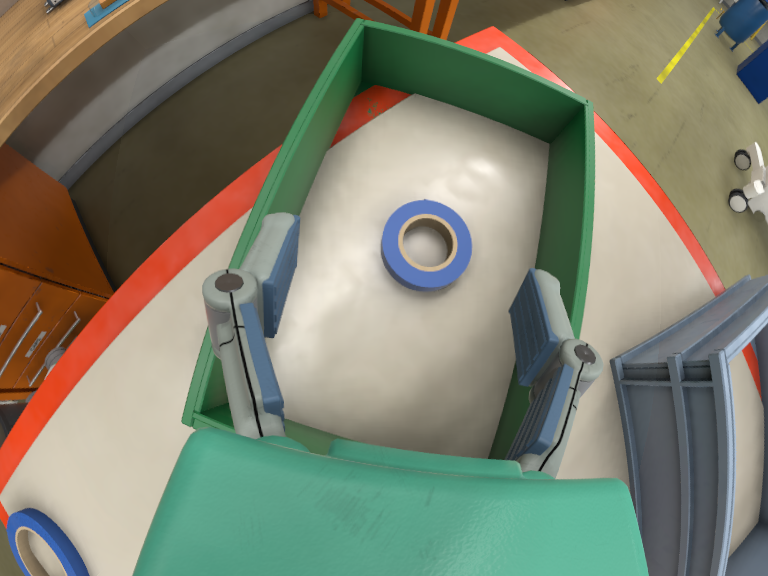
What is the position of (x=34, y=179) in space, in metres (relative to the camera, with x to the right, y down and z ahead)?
(-1.256, -0.390, 0.779)

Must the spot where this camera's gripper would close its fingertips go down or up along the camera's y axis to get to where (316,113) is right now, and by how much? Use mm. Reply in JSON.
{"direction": "up", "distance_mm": 104}

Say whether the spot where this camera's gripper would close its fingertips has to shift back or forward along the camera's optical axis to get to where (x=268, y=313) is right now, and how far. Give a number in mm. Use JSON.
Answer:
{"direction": "back", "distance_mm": 29}

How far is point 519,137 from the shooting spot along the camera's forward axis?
0.914 ft

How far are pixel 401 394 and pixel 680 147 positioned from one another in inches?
93.48

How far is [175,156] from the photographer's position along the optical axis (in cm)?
118.6

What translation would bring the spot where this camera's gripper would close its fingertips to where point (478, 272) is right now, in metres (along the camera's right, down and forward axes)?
(0.058, -0.007, 0.123)

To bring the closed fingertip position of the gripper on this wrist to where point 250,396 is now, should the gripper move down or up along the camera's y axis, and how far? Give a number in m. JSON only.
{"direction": "down", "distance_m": 0.025}

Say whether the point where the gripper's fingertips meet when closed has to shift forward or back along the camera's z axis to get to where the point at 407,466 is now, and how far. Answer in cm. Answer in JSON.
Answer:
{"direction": "back", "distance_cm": 7.9}

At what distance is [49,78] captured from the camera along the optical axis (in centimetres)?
31.2

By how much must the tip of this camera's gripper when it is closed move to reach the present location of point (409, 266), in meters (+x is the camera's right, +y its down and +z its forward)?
(0.006, -0.010, 0.103)

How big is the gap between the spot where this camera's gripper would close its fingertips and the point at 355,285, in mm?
117

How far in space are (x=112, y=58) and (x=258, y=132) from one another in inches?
28.04

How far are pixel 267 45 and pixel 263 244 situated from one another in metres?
1.75

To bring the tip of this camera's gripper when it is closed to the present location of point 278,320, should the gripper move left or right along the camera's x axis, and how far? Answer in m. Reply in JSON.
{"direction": "left", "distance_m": 0.042}

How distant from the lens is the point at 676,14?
6.630 ft

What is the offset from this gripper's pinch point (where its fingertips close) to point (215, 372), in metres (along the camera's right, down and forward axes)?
(-0.099, 0.049, 0.041)

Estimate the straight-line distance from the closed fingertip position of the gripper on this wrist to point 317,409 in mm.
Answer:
139

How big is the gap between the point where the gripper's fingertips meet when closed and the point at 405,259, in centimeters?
10.5

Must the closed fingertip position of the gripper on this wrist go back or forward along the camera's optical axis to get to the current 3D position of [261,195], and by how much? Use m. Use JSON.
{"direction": "forward", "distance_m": 0.055}
